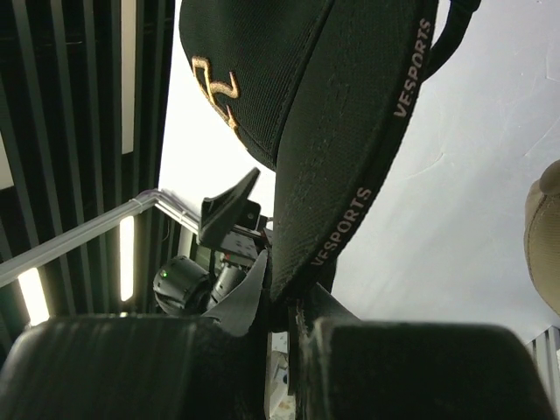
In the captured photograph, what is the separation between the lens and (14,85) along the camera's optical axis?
5.250 feet

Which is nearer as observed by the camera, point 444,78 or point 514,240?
point 444,78

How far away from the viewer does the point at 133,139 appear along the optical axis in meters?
2.35

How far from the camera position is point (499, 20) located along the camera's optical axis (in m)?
0.43

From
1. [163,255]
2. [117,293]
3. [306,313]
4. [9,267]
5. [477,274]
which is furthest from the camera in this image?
[163,255]

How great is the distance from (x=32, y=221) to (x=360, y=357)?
247.1 centimetres

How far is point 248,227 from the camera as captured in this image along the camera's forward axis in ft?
1.42

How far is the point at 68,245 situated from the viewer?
792 millimetres

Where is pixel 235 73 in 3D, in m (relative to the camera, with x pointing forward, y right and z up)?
(0.148, -0.021, 0.061)

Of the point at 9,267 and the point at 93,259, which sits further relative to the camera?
the point at 93,259

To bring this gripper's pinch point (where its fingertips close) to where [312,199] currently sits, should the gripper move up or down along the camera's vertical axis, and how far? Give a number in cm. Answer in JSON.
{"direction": "up", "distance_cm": 2.3}

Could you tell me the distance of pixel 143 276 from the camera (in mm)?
3387

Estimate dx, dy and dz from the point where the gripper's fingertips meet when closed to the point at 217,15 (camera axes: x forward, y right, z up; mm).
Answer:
(4, -29, 108)

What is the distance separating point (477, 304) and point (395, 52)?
2.246 feet

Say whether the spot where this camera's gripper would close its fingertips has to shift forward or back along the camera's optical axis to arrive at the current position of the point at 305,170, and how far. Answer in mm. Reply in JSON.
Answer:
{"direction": "back", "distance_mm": 45}

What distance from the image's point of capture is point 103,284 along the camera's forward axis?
292.6 cm

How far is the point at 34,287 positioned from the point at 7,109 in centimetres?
121.9

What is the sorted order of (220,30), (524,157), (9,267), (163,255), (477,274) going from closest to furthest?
(220,30), (524,157), (477,274), (9,267), (163,255)

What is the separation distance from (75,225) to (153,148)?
77.0cm

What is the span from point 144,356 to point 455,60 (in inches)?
22.25

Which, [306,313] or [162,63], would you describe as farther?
[162,63]

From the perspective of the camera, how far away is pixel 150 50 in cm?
211.1

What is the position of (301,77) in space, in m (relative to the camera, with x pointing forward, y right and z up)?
(0.122, 0.007, 0.049)

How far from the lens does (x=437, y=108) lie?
52.1cm

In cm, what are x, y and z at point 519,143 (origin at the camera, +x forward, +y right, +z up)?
(48.6, 33.9, 10.2)

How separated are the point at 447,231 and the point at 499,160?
150 millimetres

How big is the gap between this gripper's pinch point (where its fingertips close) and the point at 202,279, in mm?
270
